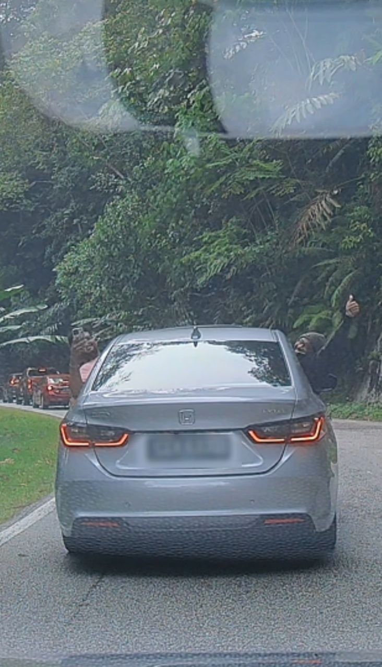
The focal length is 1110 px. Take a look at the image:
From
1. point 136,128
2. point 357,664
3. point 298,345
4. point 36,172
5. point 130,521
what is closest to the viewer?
point 357,664

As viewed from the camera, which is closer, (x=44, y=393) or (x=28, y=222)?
(x=44, y=393)

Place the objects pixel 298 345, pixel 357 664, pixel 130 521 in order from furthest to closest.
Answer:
pixel 298 345
pixel 130 521
pixel 357 664

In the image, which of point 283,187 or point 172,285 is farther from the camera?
point 172,285

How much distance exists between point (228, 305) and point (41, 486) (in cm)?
1945

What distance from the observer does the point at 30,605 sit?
21.5ft

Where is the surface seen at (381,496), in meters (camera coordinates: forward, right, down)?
(10.74, 1.84, 1.59)

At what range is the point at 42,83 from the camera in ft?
131

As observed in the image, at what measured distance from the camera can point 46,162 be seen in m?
45.2

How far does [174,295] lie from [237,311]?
97.8 inches

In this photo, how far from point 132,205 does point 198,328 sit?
2508cm

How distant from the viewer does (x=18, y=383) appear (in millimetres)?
40219

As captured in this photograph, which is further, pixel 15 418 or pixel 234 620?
pixel 15 418

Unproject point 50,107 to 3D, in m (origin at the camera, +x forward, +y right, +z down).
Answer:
(40.28, -5.09, -8.22)

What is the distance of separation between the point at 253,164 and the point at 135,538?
2043 centimetres

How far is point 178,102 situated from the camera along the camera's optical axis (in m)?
26.1

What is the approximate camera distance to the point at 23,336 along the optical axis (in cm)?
4384

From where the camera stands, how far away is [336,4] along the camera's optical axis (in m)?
23.0

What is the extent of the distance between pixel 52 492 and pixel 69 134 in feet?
94.2

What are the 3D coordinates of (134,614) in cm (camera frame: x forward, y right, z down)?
(634, -32, 161)

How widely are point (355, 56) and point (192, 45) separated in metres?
4.01

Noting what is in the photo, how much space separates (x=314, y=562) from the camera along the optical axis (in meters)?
7.55

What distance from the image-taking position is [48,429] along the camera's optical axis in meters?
21.8
